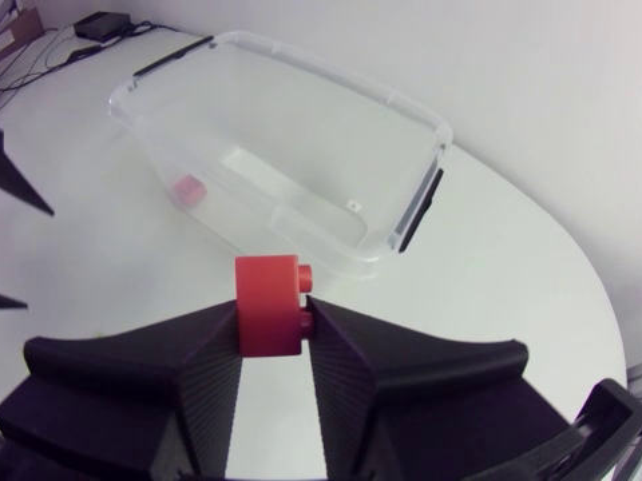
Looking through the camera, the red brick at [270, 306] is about 0.095 m away.
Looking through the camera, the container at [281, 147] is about 0.387 m away.
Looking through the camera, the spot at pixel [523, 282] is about 0.400 m away.
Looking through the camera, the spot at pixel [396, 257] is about 0.382 m away.
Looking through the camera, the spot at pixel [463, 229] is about 0.426 m away.
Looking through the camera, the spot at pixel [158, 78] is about 0.243 m away.
